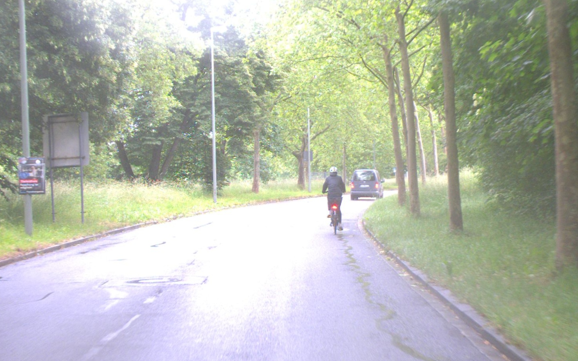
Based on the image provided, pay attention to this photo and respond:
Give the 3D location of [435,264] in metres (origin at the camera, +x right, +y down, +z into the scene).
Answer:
(2.20, 1.25, 20.39)

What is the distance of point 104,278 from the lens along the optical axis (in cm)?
2089

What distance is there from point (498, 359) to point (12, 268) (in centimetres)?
1445

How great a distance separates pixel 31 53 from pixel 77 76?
4.50ft

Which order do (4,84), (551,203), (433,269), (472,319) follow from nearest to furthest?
(472,319) → (433,269) → (551,203) → (4,84)

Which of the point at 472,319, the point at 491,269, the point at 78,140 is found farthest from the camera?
the point at 78,140

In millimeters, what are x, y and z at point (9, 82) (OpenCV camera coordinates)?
(-8707, -3039, 42431)

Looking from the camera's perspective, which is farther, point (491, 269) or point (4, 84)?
point (4, 84)

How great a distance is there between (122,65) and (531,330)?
28418 millimetres

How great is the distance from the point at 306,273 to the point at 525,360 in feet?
35.2

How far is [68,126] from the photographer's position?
38.7 meters

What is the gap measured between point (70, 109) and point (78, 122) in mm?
3934

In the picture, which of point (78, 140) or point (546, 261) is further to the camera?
point (78, 140)

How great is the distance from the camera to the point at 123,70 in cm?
3861

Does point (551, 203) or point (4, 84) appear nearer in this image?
point (551, 203)

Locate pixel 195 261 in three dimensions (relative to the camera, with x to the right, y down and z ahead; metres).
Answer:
(-1.72, 1.47, 24.88)

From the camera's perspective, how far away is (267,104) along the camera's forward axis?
7765 cm

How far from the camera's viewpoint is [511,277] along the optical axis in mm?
17723

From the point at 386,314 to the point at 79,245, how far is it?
55.8 feet

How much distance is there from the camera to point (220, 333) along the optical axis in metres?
13.5

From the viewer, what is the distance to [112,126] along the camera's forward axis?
39.6 metres

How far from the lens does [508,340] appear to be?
12.1 m

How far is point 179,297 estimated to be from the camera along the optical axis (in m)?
17.5
